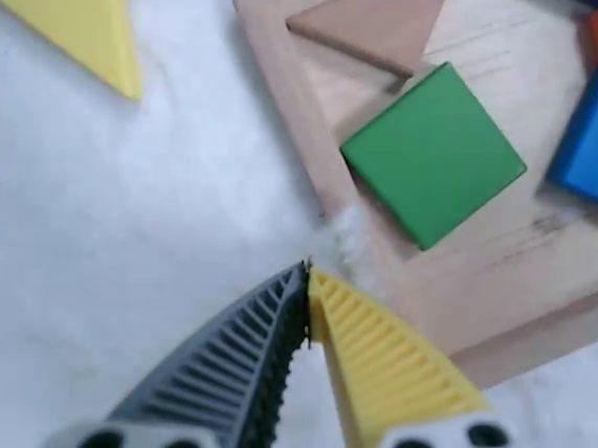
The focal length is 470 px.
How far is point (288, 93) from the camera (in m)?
0.122
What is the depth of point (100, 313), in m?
0.133
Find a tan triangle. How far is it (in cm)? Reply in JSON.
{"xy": [382, 19], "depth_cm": 12.2}
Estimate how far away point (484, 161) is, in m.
0.123
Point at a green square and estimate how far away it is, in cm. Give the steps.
Pixel: (435, 153)
Opposite edges: (375, 198), (486, 111)
Size in the image = √((486 − 375)² + (198 − 111)²) = 141 px
True size ≈ 3.6 cm
Distance = focal length × true size / size in the image = 470 × 3.6 / 141 = 12.0 cm
